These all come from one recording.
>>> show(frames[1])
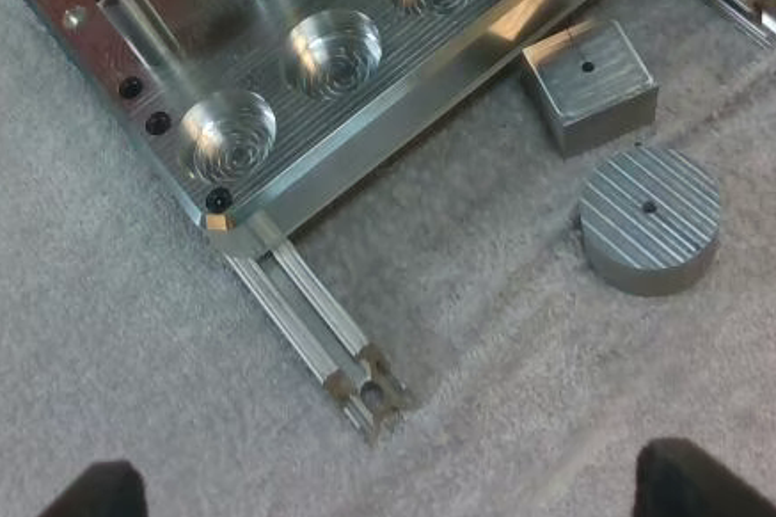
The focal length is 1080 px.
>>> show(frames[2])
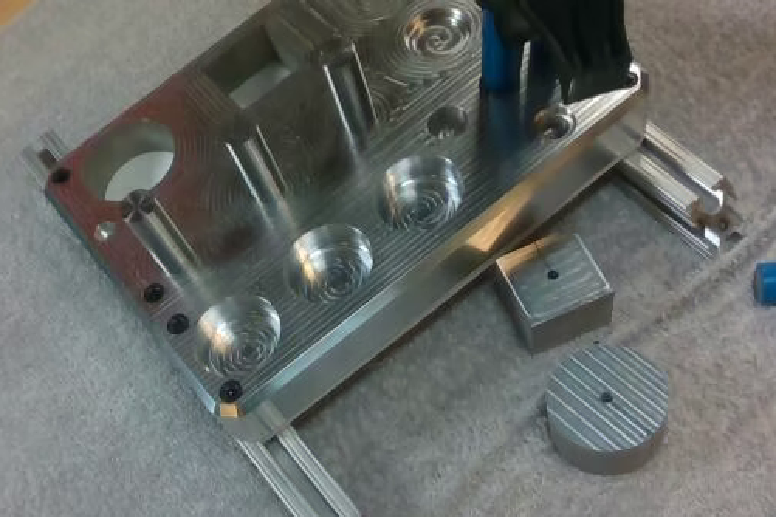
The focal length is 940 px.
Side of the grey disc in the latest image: right.
